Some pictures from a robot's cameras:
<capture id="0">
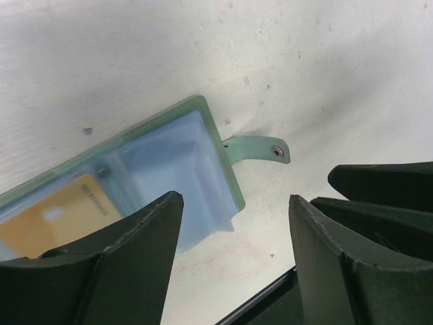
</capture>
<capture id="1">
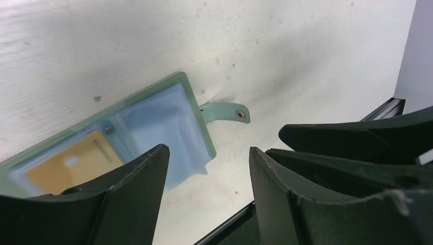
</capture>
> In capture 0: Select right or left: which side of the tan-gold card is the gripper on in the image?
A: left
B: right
B
